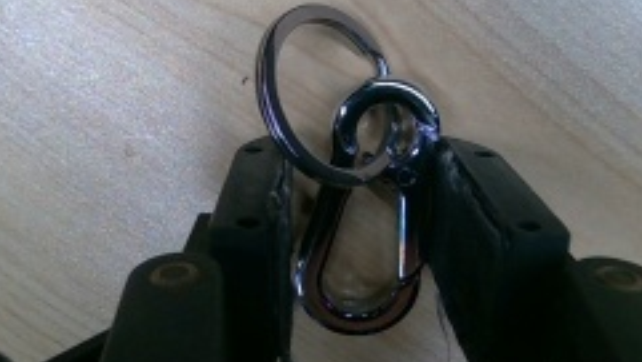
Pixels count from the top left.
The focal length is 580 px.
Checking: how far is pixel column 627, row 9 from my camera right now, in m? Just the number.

0.102

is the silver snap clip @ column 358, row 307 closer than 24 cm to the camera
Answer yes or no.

yes

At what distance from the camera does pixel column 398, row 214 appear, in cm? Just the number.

9.2

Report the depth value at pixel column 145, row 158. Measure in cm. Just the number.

10.8

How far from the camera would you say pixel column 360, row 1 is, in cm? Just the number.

10.1

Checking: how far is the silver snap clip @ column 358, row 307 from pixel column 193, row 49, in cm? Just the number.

5.4

